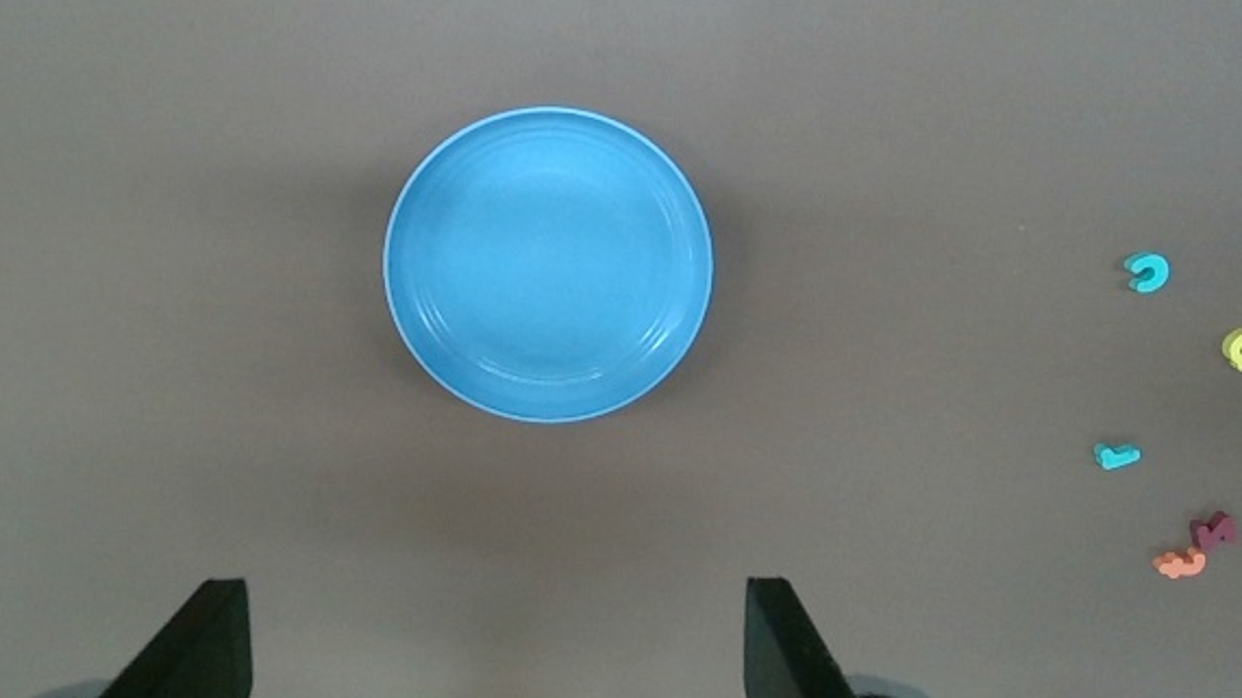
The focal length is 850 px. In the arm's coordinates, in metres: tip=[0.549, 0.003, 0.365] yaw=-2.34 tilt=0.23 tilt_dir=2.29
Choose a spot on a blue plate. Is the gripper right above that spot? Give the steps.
Blue plate: pixel (549, 235)
Spot straight below the gripper: (545, 191)
Offset right in the picture ≈ 0.001 m
Offset up in the picture ≈ -0.028 m
Picture right, in the arm's axes = (cos(yaw), sin(yaw)) = (cos(-2.34), sin(-2.34)) = (-0.696, -0.718)
Picture up, in the arm's axes = (-sin(yaw), cos(yaw)) = (0.718, -0.696)
Move = offset right × picture right + offset up × picture up = 0.001 × (-0.696, -0.718) + (-0.028) × (0.718, -0.696) = (-0.021, 0.019) m
Target = tip + move = (0.549, 0.003) + (-0.021, 0.019) = (0.528, 0.022) m
Distance to move = √((-0.021)² + 0.019²) = 0.028 m
Lined up (within 0.02 m)? 0.028 ≥ 0.02, so no
